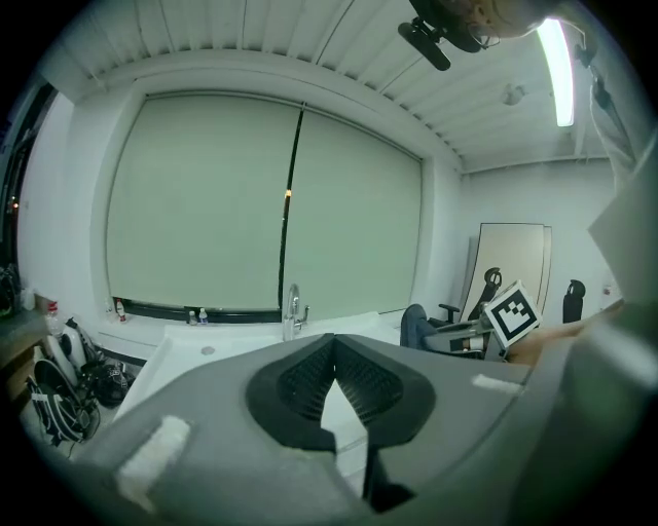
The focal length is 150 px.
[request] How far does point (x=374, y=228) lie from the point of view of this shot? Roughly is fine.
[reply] roughly 5 feet
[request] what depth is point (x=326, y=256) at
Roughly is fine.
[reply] roughly 5 feet
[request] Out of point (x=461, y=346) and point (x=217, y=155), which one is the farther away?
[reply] point (x=217, y=155)
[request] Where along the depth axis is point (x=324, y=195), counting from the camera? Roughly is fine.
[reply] roughly 4 feet
